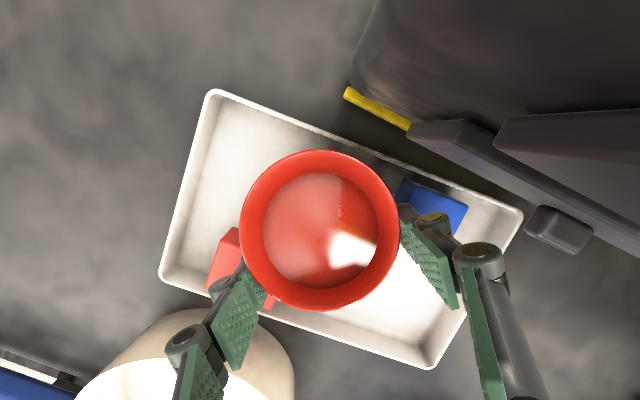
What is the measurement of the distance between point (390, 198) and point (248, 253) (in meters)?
0.085

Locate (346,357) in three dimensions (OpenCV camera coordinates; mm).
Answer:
(23, 140, 250)

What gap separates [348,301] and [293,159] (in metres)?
0.085

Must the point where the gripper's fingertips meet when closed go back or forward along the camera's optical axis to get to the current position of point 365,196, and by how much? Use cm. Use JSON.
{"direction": "forward", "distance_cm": 2.1}

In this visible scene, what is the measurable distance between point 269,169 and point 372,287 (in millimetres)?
87

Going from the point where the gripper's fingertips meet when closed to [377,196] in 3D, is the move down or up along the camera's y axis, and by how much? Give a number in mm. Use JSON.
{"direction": "up", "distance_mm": 35}

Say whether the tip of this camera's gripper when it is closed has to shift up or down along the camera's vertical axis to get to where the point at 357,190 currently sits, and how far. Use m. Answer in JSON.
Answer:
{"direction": "up", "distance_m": 0.040}

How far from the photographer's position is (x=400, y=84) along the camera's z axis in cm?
10.6

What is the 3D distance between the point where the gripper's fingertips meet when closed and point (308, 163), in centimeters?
5.8

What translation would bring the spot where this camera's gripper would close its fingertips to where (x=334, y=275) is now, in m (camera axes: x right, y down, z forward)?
(0.003, 0.015, 0.014)

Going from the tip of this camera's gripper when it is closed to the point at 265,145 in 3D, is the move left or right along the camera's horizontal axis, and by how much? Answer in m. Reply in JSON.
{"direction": "left", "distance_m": 0.045}

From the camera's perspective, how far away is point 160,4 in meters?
0.183

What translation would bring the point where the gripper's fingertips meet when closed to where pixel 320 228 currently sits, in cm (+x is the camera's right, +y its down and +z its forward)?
(-0.6, -1.5, 1.8)

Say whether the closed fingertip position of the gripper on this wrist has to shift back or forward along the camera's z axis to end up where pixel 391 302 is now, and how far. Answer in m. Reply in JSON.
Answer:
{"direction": "forward", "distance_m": 0.065}

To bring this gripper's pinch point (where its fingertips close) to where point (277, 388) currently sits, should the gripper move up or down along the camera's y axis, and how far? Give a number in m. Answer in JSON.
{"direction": "down", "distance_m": 0.102}

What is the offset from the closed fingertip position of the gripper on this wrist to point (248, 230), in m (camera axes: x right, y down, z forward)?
(-0.048, -0.015, -0.002)

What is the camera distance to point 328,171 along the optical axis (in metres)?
0.188

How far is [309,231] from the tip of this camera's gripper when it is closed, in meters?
0.026

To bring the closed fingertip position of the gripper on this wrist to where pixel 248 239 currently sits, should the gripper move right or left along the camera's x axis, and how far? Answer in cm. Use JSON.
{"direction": "left", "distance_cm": 4.7}

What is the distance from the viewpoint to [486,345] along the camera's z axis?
0.066 meters
